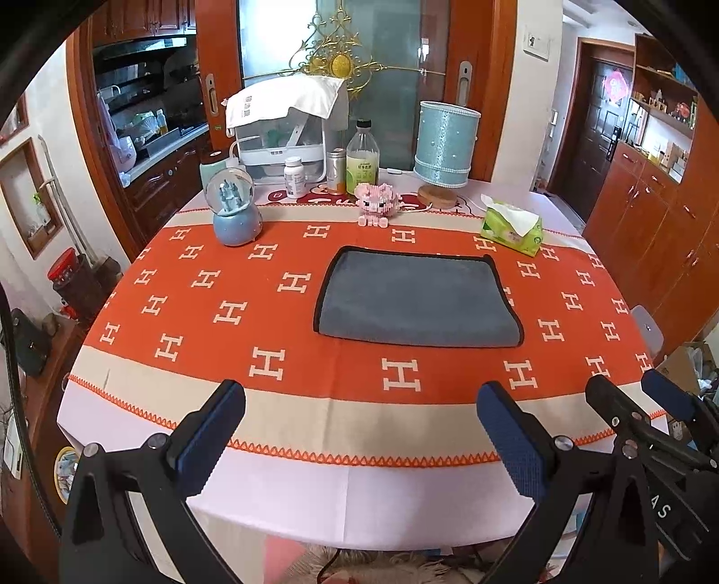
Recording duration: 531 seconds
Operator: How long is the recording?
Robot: 531 seconds
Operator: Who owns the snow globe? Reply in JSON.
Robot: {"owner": null, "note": "can't tell from the photo"}
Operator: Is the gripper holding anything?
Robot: No, the grippers are empty and not holding anything.
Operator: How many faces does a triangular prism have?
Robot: Five faces
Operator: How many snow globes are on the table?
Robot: There is one snow globe on the table.
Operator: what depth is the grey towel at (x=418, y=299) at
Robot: 16.1 in
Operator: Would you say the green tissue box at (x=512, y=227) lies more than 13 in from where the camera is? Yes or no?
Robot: yes
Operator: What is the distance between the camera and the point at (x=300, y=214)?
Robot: 23.0 in
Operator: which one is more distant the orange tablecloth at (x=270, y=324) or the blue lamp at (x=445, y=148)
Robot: the blue lamp
